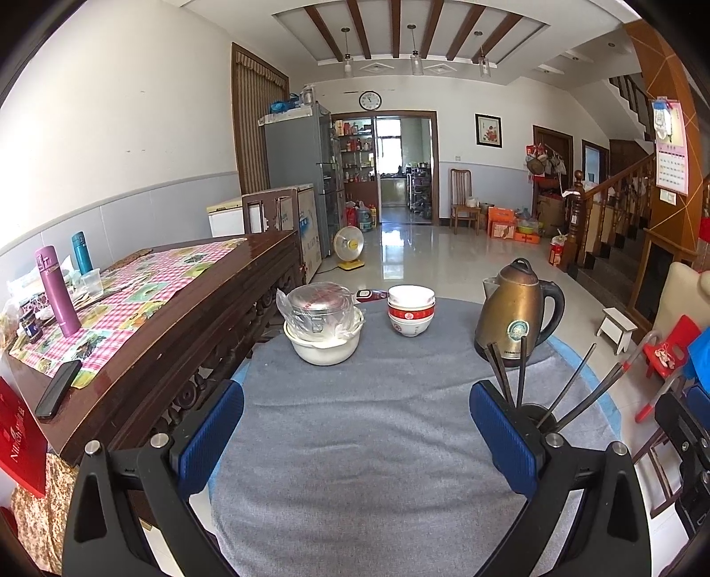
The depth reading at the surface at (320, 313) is 0.5 metres.
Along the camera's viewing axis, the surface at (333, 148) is 3.4 metres out.
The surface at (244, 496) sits 0.3 metres from the camera.
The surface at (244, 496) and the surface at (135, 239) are 1.5 metres apart.
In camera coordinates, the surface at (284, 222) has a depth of 1.6 metres.
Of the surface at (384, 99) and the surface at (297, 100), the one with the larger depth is the surface at (384, 99).
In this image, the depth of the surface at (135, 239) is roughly 1.1 metres.
